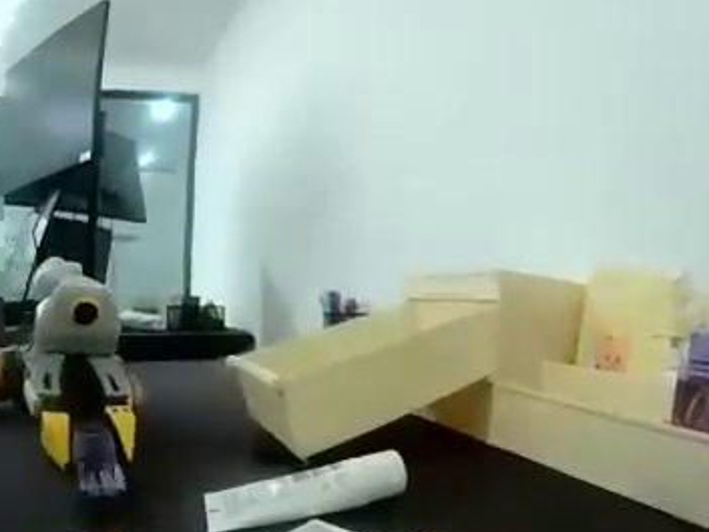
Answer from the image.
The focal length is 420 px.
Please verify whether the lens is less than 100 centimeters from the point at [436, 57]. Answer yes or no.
yes
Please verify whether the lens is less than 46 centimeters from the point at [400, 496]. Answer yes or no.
yes
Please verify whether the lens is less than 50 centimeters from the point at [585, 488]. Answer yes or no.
yes
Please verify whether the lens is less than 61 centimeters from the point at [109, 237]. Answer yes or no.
no
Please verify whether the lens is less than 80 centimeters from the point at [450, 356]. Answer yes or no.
yes
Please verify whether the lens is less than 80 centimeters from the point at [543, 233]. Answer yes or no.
yes
